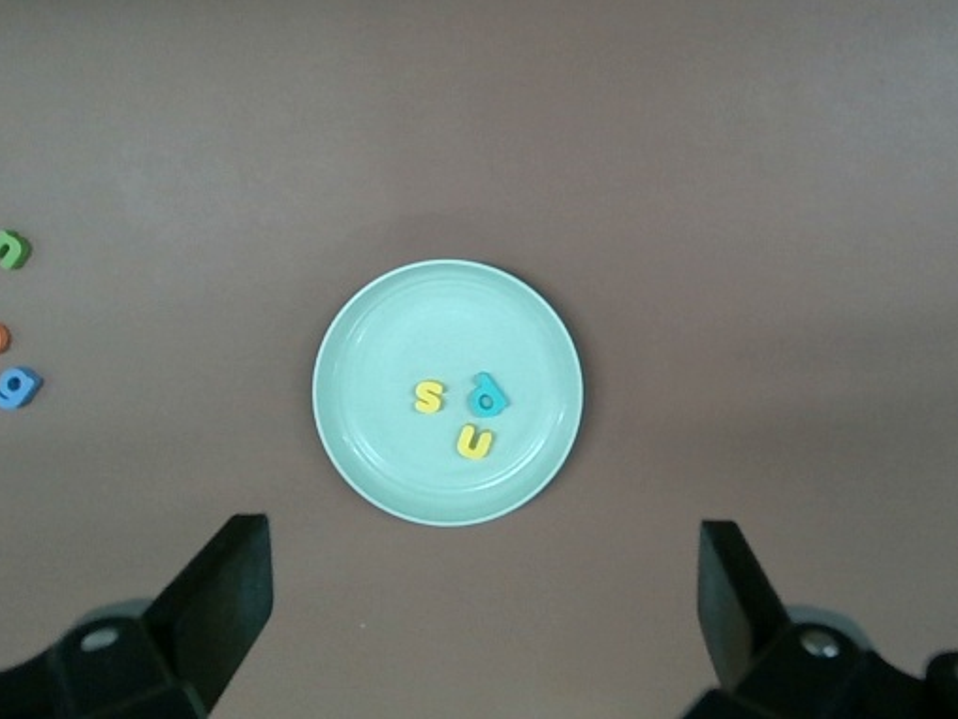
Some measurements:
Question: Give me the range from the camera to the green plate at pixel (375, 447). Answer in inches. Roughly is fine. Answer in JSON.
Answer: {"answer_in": 22}

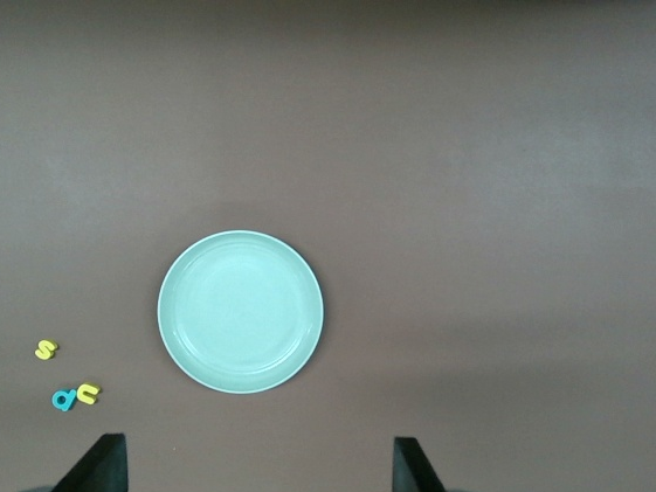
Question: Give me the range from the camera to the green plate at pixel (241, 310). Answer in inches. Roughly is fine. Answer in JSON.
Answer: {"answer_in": 22}

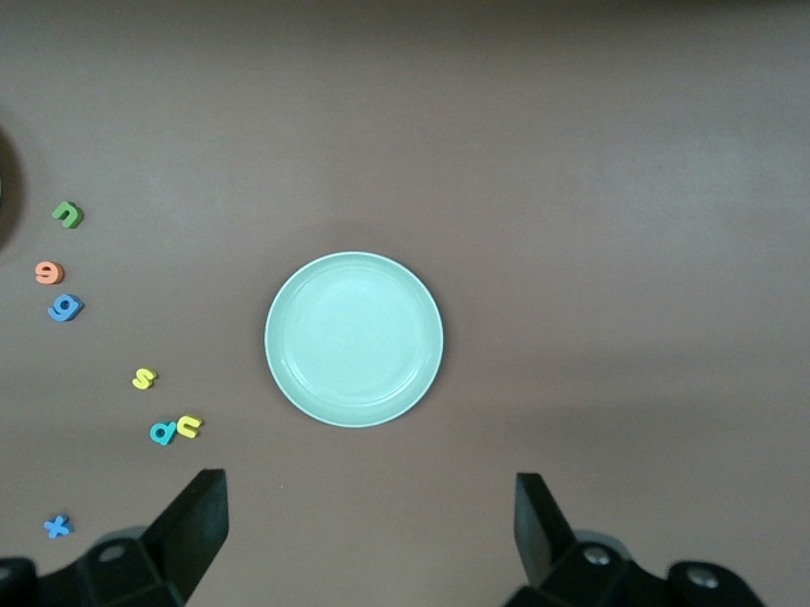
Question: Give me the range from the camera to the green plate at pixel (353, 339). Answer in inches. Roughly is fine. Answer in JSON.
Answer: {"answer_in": 22}

